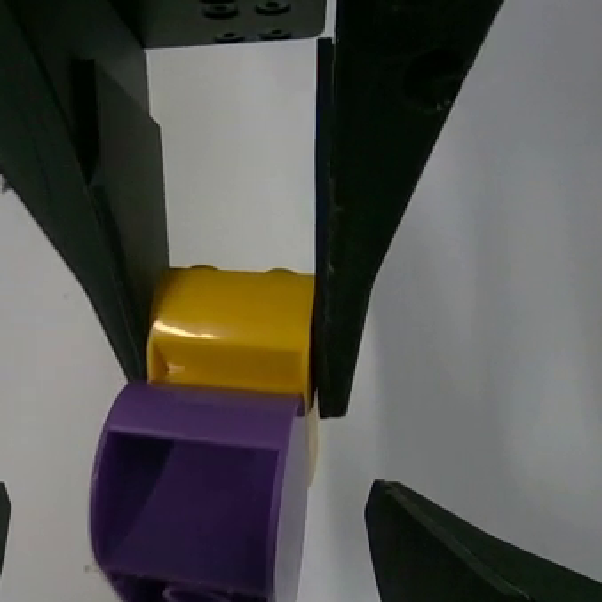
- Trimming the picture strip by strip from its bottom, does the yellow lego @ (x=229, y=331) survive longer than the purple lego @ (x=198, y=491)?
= yes
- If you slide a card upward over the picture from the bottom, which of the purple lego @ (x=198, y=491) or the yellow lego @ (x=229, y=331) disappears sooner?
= the purple lego
